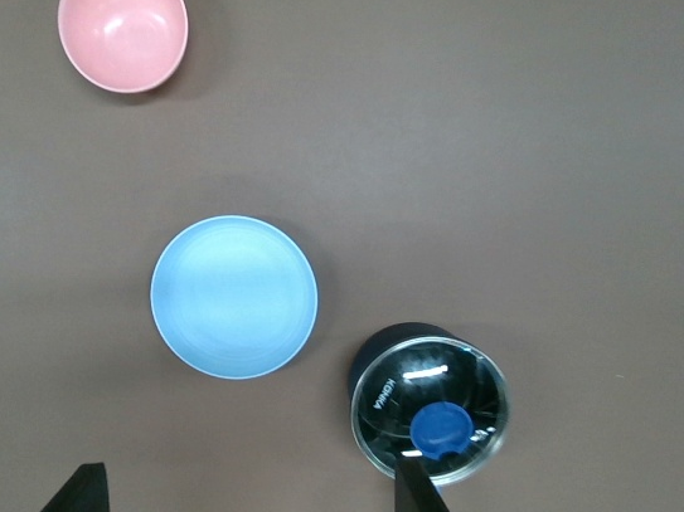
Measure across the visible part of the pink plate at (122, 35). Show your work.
Real span ~ 13.6 cm
Edge pixels: (61, 40), (187, 40)
Span in pixels = 187 - 61 = 126 px
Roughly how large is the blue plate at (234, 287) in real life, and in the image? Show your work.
Real span ~ 19.9 cm
Edge pixels: (151, 296), (316, 296)
Span in pixels = 316 - 151 = 165 px
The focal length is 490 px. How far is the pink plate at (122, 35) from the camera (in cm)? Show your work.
Depth = focal length * real span / span in pixels = 490 * 13.6 / 126 = 52.9 cm
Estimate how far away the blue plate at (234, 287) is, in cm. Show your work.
Depth = focal length * real span / span in pixels = 490 * 19.9 / 165 = 59.1 cm
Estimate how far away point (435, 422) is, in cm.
50.7
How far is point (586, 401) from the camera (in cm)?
61.2
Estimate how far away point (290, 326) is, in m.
0.603
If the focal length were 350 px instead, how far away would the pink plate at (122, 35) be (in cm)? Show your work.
Depth = focal length * real span / span in pixels = 350 * 13.6 / 126 = 37.8 cm
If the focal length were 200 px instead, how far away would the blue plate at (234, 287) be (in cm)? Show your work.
Depth = focal length * real span / span in pixels = 200 * 19.9 / 165 = 24.1 cm
